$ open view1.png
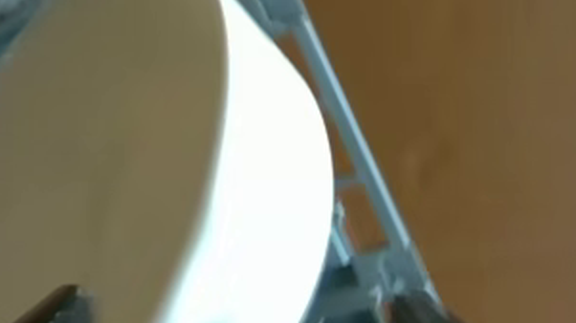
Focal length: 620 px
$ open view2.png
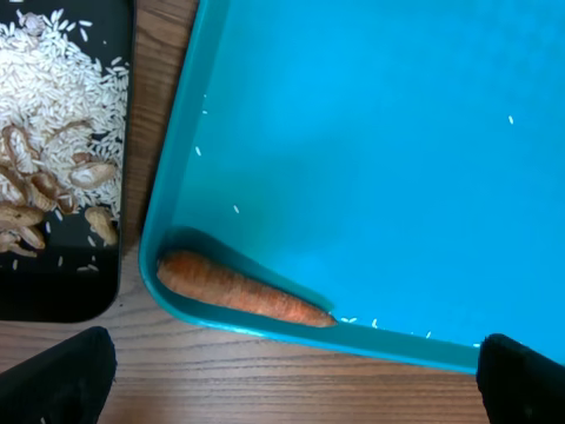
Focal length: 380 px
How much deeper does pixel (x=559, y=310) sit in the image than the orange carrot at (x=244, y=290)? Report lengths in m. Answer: Around 0.074m
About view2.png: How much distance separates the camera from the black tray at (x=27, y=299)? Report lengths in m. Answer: Around 0.221m
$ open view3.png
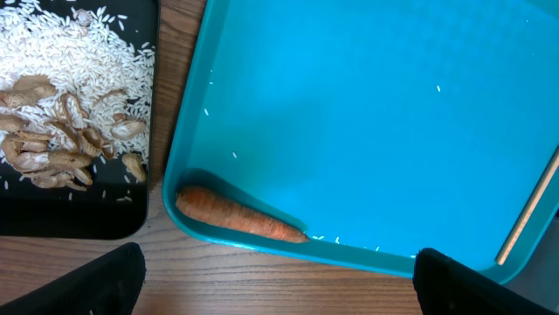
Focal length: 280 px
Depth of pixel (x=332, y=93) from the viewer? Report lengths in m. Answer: Around 0.247m
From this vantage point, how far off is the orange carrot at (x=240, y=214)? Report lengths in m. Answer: Around 0.240m
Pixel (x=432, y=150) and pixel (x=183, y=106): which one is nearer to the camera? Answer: Pixel (x=183, y=106)
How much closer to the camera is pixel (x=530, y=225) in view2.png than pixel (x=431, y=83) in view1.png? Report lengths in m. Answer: 0.251m
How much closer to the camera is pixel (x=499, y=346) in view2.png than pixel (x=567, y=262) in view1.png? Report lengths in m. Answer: 0.468m
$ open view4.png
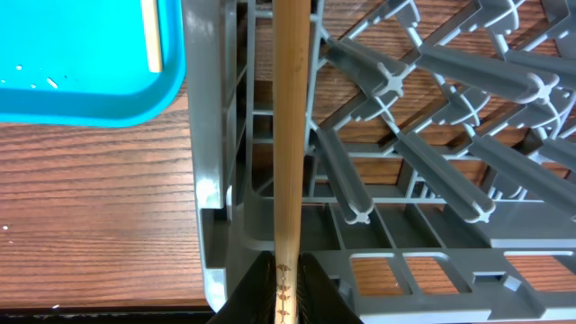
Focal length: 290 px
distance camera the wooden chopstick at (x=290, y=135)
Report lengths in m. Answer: Around 0.067m
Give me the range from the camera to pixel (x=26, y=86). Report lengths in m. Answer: Around 0.171m
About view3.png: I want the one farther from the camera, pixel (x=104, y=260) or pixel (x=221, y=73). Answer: Pixel (x=221, y=73)
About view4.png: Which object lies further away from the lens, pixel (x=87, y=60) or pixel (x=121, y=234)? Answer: Pixel (x=121, y=234)
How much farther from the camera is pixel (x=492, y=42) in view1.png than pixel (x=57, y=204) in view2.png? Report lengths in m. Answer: 0.280m
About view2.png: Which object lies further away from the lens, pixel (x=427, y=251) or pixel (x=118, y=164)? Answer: Pixel (x=427, y=251)
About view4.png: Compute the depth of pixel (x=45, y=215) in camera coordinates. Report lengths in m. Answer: Around 0.216m
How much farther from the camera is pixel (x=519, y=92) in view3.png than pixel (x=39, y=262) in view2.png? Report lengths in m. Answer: 0.046m
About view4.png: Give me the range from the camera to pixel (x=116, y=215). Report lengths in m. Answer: Around 0.221m
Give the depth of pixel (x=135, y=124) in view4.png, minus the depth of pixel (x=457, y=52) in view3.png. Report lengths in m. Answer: -0.084m
